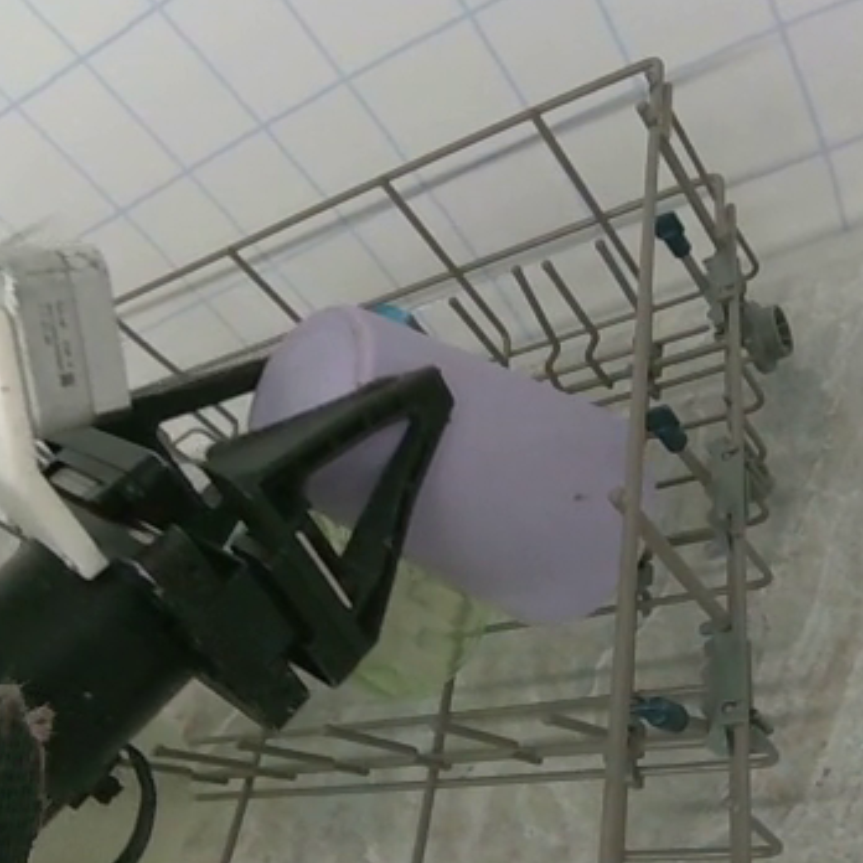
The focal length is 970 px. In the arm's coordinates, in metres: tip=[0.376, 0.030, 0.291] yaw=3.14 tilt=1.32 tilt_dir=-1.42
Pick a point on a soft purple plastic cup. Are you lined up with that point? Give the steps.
Soft purple plastic cup: pixel (526, 482)
Spot straight below the gripper: below the image
Offset right in the image ≈ -0.067 m
Offset up in the image ≈ 0.160 m
Image right, in the arm's axes = (cos(yaw), sin(yaw)) = (cos(3.14), sin(3.14)) = (-1.000, 0.002)
Image up, in the arm's axes = (-sin(yaw), cos(yaw)) = (-0.002, -1.000)
Move = offset right × image right + offset up × image up = -0.067 × (-1.000, 0.002) + 0.160 × (-0.002, -1.000) = (0.067, -0.160) m
Target = tip + move = (0.376, 0.030) + (0.067, -0.160) = (0.443, -0.130) m
Length of the move = √(0.067² + (-0.160)²) = 0.173 m
Lined up (within 0.02 m)? 0.173 ≥ 0.02, so no
